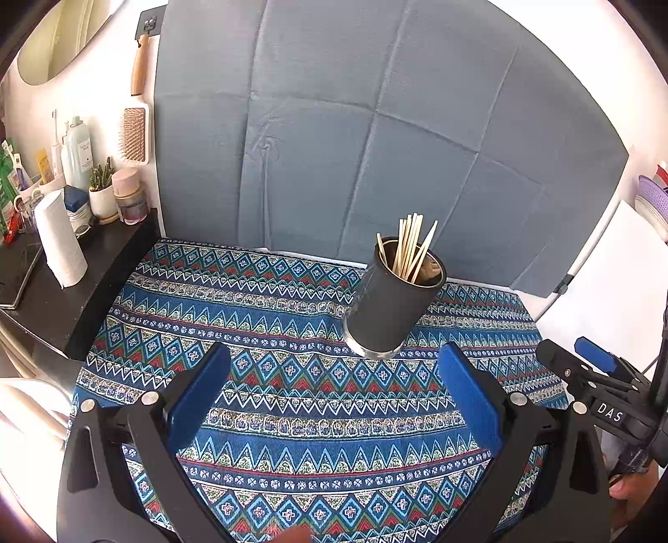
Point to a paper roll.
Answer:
(60, 247)

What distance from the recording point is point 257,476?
235 millimetres

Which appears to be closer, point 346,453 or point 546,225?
point 346,453

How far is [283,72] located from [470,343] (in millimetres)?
610

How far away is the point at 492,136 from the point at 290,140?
363mm

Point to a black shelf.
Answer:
(50,284)

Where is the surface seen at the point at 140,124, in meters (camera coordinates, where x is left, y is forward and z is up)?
(0.340, 0.304, 0.264)

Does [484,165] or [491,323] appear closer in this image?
[484,165]

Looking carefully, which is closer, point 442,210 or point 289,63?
point 289,63

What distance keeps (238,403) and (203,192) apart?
0.368 metres

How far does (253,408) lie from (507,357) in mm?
537

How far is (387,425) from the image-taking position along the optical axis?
325 millimetres

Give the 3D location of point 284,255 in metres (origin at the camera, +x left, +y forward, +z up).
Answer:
(0.101, 0.534, 0.039)

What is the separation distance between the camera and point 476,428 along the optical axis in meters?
0.073

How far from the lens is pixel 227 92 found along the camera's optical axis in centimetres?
30.7

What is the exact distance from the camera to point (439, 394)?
0.381 metres

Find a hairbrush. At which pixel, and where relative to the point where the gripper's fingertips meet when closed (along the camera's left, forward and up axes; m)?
(133, 134), offset (0.357, 0.178, 0.285)

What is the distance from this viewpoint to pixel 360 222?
47.5cm

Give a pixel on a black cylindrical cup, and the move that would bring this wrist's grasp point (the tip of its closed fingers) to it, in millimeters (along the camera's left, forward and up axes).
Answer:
(391, 308), offset (-80, 214, -13)

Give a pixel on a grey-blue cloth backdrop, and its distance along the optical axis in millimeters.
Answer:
(375, 138), 366 millimeters

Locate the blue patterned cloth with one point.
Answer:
(292, 400)

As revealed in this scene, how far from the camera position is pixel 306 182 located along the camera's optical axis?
41.9 cm

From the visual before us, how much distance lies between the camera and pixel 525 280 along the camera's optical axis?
24.71 inches
